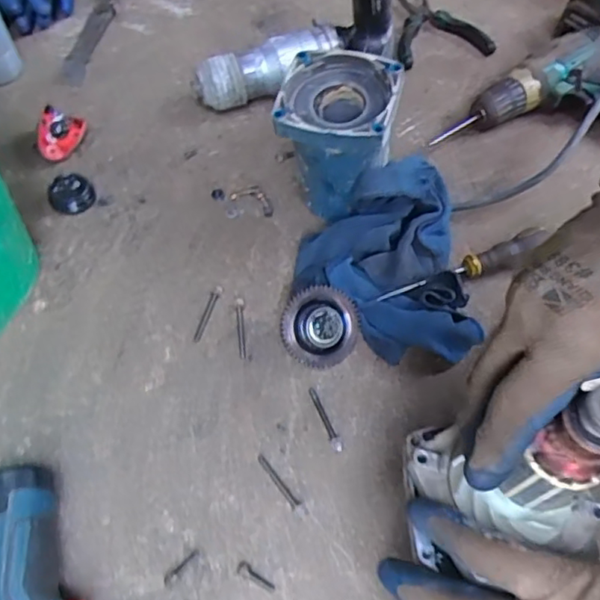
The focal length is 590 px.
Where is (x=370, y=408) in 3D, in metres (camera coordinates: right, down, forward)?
(0.057, 0.086, 0.466)

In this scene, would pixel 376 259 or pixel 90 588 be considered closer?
pixel 90 588

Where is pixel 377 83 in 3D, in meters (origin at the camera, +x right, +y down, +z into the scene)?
(0.063, -0.176, 0.477)

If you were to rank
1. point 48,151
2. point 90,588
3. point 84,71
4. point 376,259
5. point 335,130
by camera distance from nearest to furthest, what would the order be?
point 90,588, point 335,130, point 376,259, point 48,151, point 84,71

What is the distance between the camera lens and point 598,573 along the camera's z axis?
11.18 inches

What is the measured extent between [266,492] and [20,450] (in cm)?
19.0

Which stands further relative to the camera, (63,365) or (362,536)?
(63,365)

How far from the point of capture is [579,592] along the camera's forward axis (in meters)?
0.277

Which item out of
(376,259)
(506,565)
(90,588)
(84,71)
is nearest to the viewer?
(506,565)

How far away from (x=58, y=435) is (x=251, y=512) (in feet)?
0.531

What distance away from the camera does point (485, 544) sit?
0.295m

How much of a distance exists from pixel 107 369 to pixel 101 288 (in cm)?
8.0

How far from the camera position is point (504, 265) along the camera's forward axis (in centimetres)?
52.1

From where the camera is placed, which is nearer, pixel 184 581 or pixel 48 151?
pixel 184 581

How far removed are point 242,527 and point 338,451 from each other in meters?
0.089

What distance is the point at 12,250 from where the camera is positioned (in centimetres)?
47.2

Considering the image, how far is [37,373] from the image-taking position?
18.86 inches

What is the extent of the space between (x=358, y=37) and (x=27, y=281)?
0.364 metres

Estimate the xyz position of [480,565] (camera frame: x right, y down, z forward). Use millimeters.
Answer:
(90, 132, 292)

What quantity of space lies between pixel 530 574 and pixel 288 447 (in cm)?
20.6

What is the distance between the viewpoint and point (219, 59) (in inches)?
23.44

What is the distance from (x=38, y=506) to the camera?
1.262 ft

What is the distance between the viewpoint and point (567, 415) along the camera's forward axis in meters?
0.245
